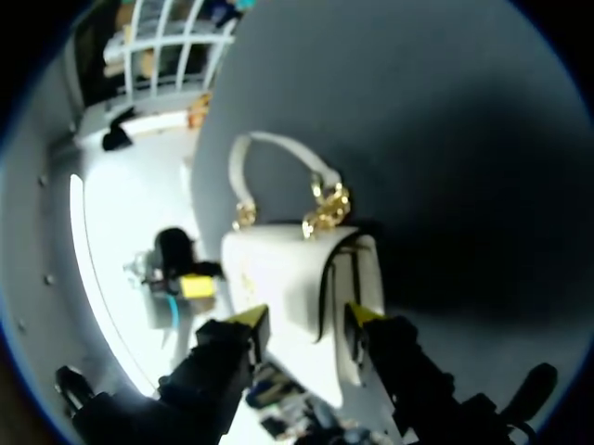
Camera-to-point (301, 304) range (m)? 0.116
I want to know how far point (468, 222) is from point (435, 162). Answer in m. 0.033
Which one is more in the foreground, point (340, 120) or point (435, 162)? point (435, 162)
